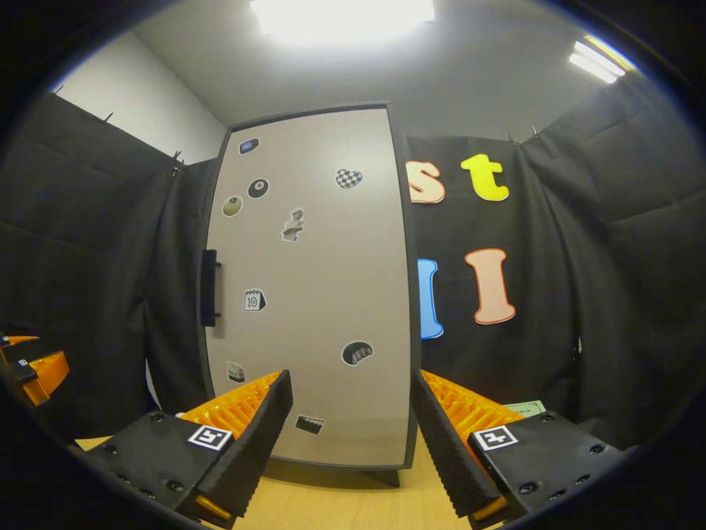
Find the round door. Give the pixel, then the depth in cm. can't see any round door
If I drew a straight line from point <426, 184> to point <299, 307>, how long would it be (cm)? 85.2
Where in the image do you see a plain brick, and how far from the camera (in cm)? not in view
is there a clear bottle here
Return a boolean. false
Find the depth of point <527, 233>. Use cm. 76.7
